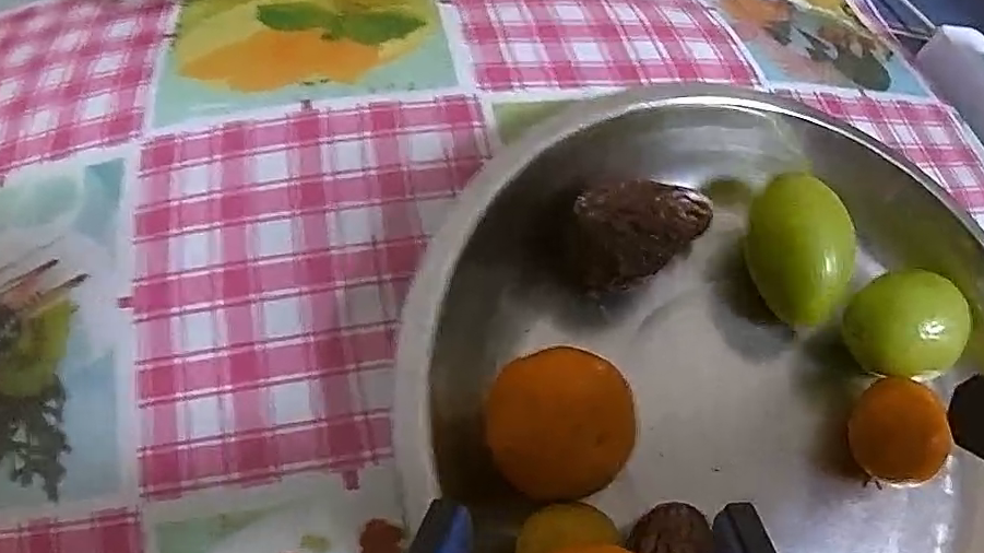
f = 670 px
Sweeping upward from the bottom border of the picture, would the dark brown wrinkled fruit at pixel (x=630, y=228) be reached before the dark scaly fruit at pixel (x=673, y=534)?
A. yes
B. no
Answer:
B
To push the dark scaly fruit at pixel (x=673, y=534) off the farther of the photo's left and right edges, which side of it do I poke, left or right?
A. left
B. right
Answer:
B
